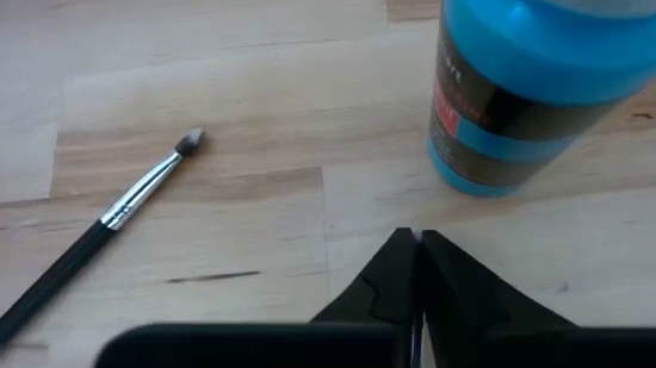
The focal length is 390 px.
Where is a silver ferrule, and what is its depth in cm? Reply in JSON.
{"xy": [136, 195], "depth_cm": 12.1}
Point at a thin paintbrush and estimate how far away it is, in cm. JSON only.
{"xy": [67, 266], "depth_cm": 11.7}
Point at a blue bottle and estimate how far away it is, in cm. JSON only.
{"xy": [563, 32], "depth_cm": 4.4}
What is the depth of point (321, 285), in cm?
11.2
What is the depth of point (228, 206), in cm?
12.0
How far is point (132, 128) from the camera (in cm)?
12.9
